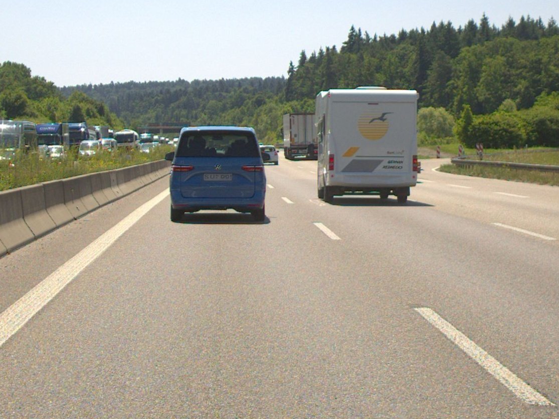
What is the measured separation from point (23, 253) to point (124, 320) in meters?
8.24

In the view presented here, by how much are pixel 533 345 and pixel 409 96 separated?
30.7 m

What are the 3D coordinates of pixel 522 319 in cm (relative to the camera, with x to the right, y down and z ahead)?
(206, 92, 1461)

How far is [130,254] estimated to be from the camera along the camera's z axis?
73.0 ft

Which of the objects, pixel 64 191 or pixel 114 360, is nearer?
pixel 114 360

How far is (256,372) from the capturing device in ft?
36.5

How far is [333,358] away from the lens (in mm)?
11887

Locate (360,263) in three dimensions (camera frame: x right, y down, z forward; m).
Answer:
(0.98, 0.65, 20.88)

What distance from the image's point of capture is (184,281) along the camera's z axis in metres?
18.1

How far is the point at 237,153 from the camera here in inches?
1255

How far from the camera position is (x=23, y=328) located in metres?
13.7

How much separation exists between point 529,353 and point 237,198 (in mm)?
19735

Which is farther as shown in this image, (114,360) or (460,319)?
(460,319)

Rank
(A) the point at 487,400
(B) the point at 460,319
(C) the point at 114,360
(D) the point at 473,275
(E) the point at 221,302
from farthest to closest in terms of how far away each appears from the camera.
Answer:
(D) the point at 473,275 → (E) the point at 221,302 → (B) the point at 460,319 → (C) the point at 114,360 → (A) the point at 487,400

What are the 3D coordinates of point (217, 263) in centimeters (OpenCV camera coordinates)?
(-74, 64, 2062)

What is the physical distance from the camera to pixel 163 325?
45.6 ft

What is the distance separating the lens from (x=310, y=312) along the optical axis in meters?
15.1

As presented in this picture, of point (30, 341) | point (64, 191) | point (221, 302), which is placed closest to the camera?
point (30, 341)

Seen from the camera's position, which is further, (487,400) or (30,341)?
(30,341)

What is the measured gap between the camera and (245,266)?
66.4ft

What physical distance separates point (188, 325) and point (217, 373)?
2.79 meters

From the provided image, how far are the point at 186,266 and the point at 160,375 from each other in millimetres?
9306

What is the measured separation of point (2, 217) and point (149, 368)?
11.6 meters
